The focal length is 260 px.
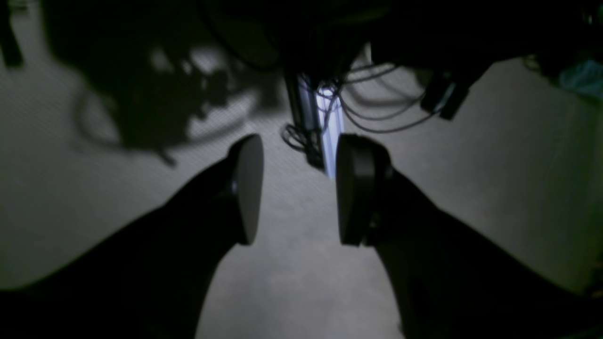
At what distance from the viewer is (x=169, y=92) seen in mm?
220
